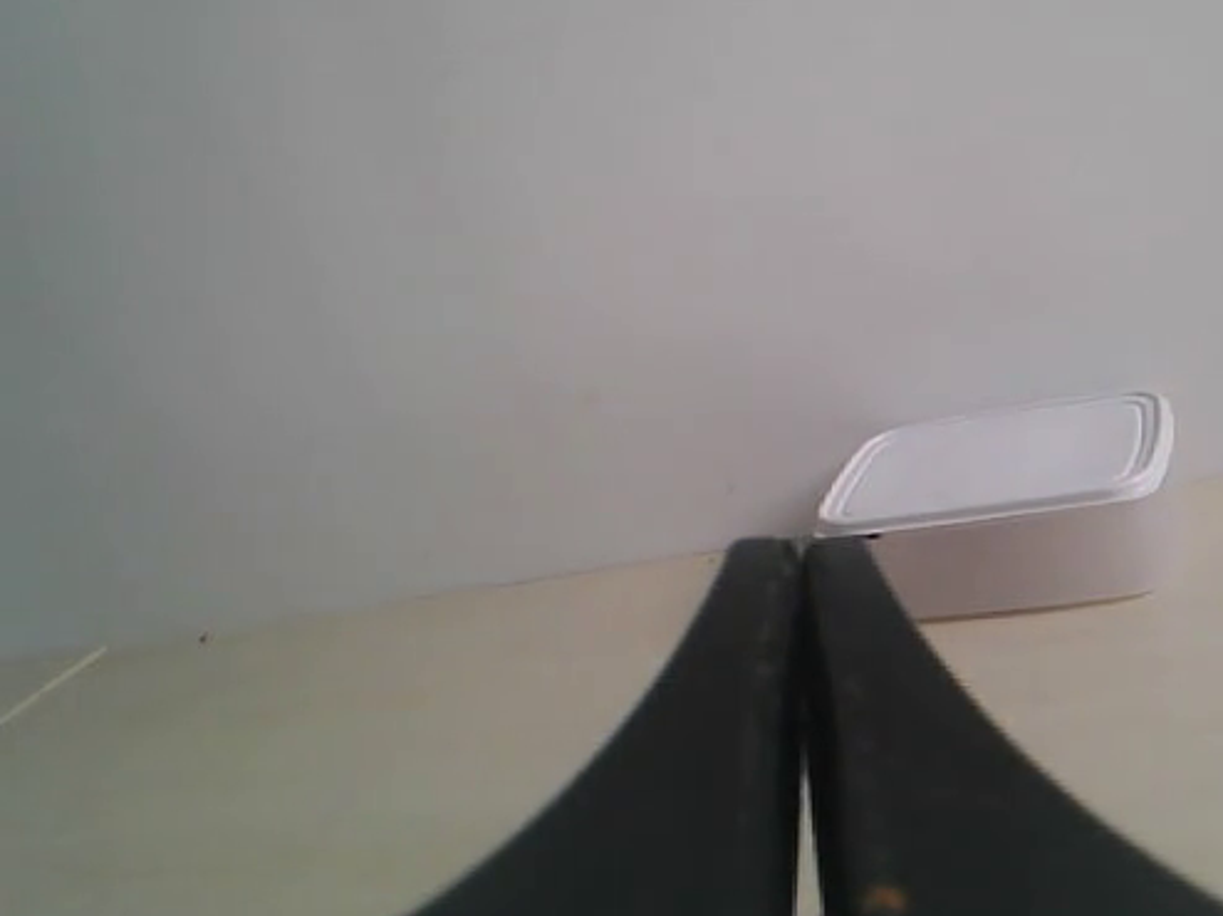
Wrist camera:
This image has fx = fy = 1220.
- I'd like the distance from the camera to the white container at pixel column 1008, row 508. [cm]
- Its depth is about 63.0 centimetres.
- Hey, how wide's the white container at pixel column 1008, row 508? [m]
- Best guess: 0.184 metres.
